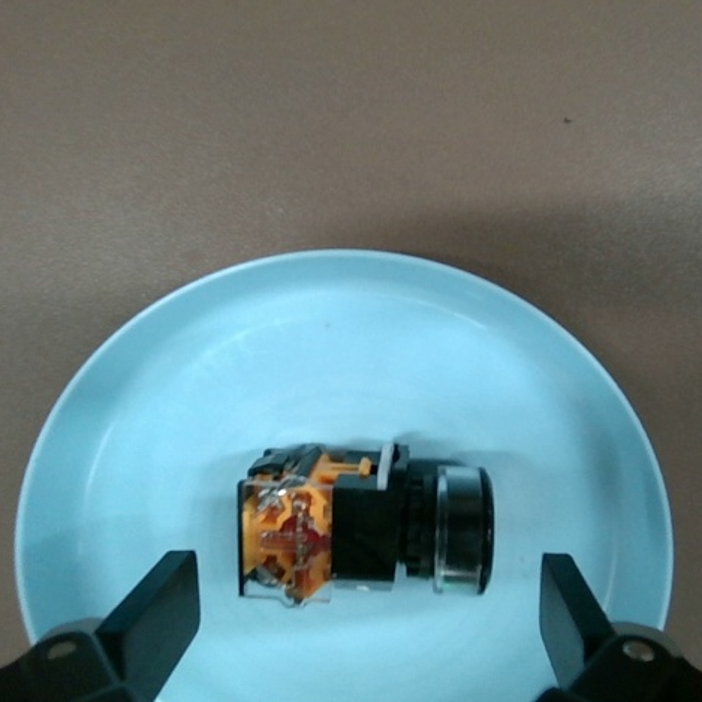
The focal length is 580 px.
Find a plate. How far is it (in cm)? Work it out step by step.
Position in the image: (362, 351)
Opposite edges: (24, 484), (662, 484)
Apparent size = 662 - 24 = 638 px
Actual size ≈ 17.5 cm
Distance = focal length · actual size / apparent size = 580 · 17.5 / 638 = 15.9 cm
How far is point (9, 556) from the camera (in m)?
0.183
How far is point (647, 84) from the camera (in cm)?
16.0
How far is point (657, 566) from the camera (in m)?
0.166
